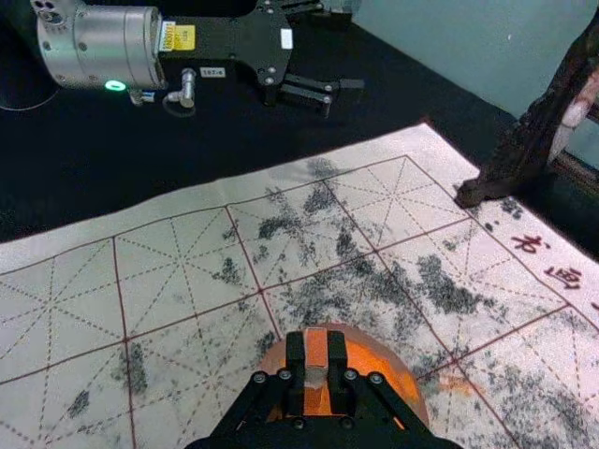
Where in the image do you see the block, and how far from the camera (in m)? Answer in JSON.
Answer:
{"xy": [317, 351], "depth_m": 0.147}

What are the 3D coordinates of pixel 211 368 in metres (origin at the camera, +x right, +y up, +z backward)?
(-0.055, -0.093, -0.237)

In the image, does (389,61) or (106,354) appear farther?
(389,61)

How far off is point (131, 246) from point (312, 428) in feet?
0.83

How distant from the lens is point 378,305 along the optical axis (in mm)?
265

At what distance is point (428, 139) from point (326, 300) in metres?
0.23

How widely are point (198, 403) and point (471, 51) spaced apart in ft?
1.61

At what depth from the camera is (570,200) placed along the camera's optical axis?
331 mm

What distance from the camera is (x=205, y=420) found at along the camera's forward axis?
21.5 cm

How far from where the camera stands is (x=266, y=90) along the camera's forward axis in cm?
25.7

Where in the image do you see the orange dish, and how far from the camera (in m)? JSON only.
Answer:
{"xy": [402, 379], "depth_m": 0.211}

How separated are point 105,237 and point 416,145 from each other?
31.9 cm

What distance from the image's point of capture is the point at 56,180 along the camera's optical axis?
0.36 metres

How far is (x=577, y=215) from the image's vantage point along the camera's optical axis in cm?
31.8

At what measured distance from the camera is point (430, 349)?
0.24 meters

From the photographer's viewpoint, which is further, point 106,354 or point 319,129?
point 319,129

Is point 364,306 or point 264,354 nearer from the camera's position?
point 264,354

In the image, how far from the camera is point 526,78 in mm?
404

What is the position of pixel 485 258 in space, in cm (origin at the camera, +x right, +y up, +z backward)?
(14.9, -2.7, -29.0)
